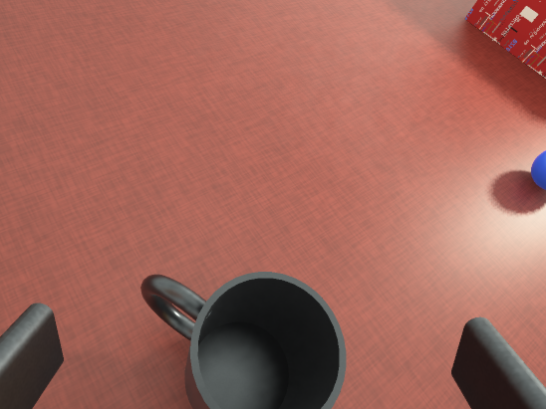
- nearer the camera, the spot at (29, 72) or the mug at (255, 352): The mug at (255, 352)
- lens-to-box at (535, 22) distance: 46.5 centimeters
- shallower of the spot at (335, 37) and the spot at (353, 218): The spot at (353, 218)
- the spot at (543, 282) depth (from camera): 31.7 centimeters
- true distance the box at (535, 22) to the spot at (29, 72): 55.5 centimeters
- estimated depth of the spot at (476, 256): 31.5 centimeters
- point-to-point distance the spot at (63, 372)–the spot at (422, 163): 32.9 centimeters
